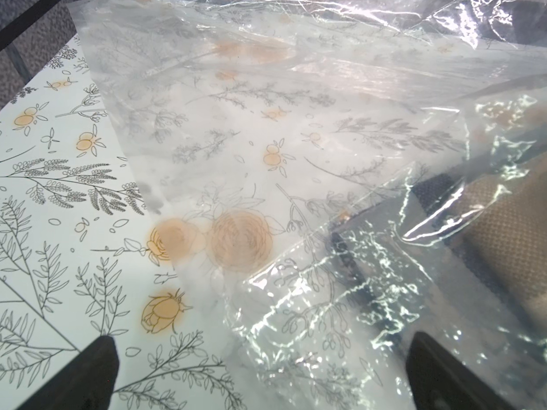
[request] What's the 3D distance pixel (71, 66) to pixel (223, 272)?
(A) 81.9 cm
(B) 24.9 cm
(C) 37.0 cm
(D) 55.1 cm
[reply] B
[request] Camera-to-pixel (2, 87) range?
(A) 54.3 cm
(B) 26.7 cm
[reply] B
[request] Quick sanity check: pixel (7, 71) more than 10 cm out from the camera?
(A) No
(B) Yes
[reply] B
[request] From the camera's point of view, is pixel (134, 187) more than 37 cm away?
(A) Yes
(B) No
[reply] B
[request] how far away is pixel (384, 182) from the camera in this shot
(A) 22.4 cm
(B) 10.2 cm
(C) 108.2 cm
(D) 49.2 cm
[reply] A
[request] Work out how much farther pixel (356, 1) lies from the camera than pixel (223, 272) does.
(A) 16.9 cm
(B) 2.0 cm
(C) 8.3 cm
(D) 4.1 cm
[reply] A
[request] How far is pixel (71, 66) from me, looking through this camera?
(A) 45.5 cm
(B) 26.7 cm
[reply] B
